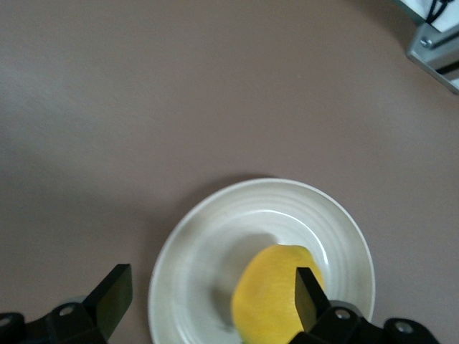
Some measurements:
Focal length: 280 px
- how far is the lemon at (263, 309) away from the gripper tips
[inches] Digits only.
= 2.2
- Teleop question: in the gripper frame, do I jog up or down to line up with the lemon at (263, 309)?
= down
